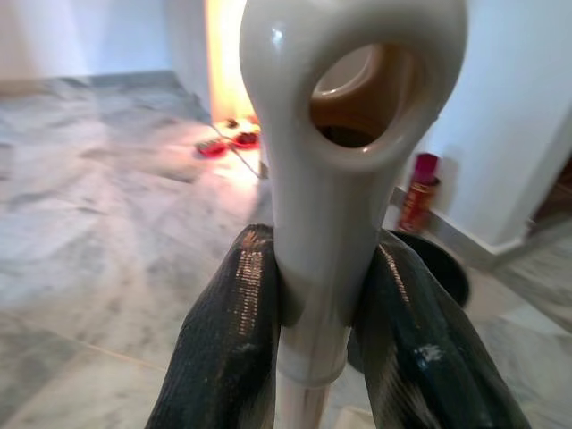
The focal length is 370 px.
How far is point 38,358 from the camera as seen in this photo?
884mm

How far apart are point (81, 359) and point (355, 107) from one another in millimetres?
1045

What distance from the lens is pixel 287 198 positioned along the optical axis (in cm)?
6.3

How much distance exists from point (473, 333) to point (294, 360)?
50 millimetres

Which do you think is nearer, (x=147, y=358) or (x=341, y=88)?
(x=341, y=88)

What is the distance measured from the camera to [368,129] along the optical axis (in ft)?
0.214

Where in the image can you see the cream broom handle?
[332,171]

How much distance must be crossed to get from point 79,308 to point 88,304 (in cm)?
2.3

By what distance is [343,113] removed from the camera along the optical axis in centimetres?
6.5

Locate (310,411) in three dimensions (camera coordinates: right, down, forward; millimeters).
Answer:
(7, 67, 122)

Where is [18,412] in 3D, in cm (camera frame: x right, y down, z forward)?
(-60.6, 44.3, 81.3)

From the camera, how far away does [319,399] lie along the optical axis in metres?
0.118

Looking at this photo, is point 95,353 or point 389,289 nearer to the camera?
point 389,289

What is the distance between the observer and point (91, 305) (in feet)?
3.289

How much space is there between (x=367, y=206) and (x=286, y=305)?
31 mm

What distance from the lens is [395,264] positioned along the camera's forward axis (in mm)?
73

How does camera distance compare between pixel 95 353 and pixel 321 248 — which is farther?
pixel 95 353

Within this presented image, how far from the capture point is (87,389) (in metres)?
0.844
